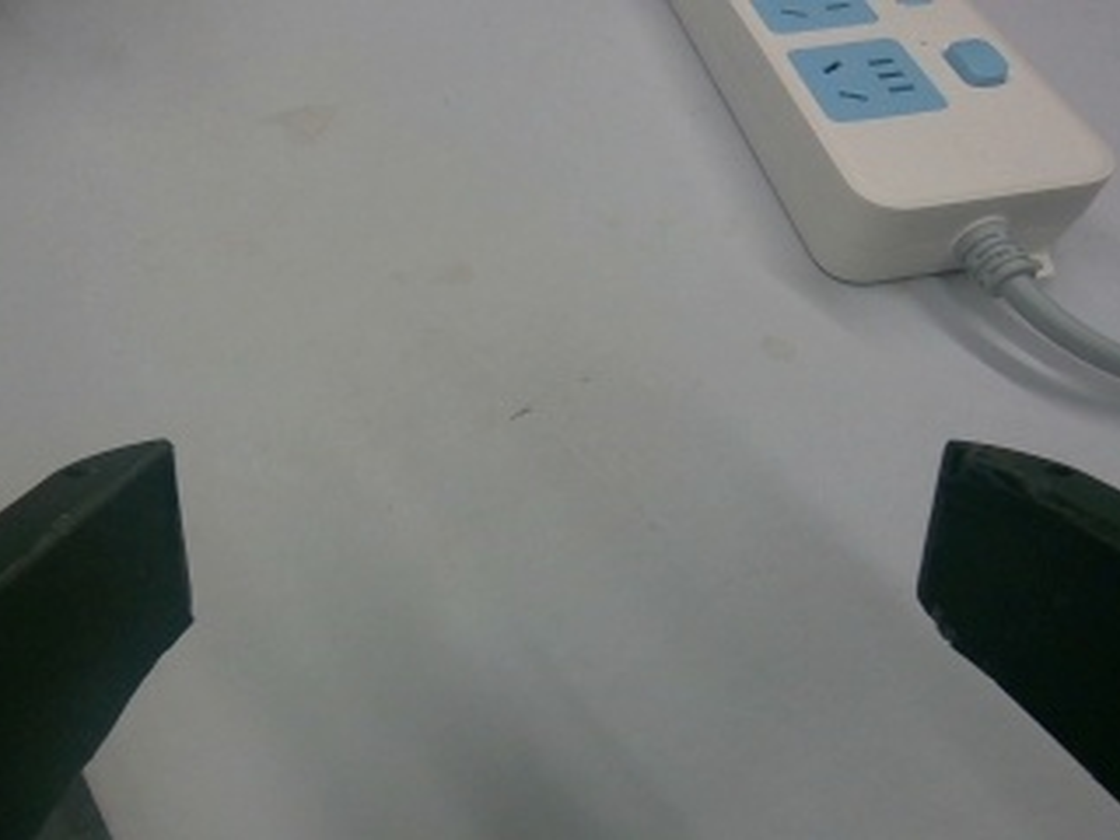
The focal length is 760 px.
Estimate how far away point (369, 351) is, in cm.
19.9
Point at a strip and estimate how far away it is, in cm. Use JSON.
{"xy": [901, 120], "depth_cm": 20.0}
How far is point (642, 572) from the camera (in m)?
0.16
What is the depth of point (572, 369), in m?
0.19
